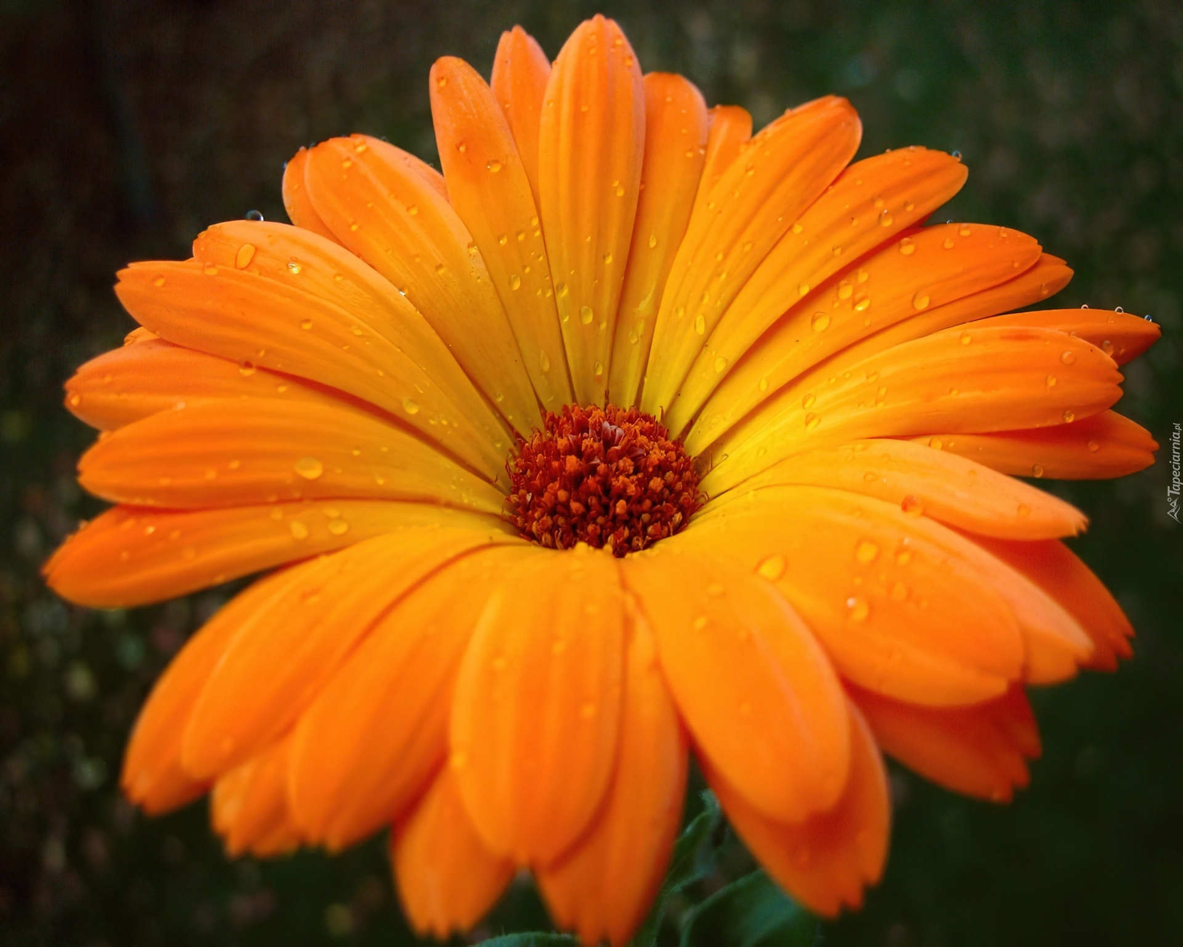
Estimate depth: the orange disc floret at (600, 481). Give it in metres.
~0.103 metres
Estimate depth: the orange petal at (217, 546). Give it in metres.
~0.076 metres
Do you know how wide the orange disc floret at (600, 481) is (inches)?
~0.6 inches
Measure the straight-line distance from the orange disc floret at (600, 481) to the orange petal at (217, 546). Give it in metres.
~0.035 metres
